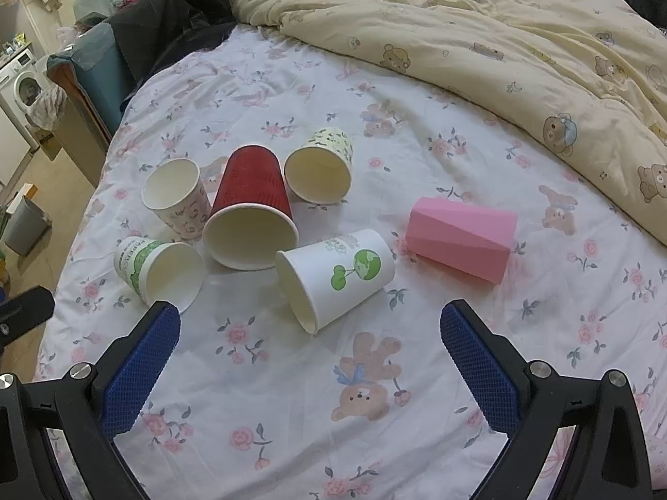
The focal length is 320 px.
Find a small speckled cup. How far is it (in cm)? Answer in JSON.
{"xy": [320, 172], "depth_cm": 32.3}
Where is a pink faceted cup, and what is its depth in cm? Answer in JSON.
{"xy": [459, 239], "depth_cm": 23.9}
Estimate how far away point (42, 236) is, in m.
1.158
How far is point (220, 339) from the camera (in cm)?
26.9
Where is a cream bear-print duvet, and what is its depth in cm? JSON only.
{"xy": [529, 40], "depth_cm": 40.0}
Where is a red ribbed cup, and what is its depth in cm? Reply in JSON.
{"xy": [250, 211], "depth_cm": 26.3}
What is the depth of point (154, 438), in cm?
20.0
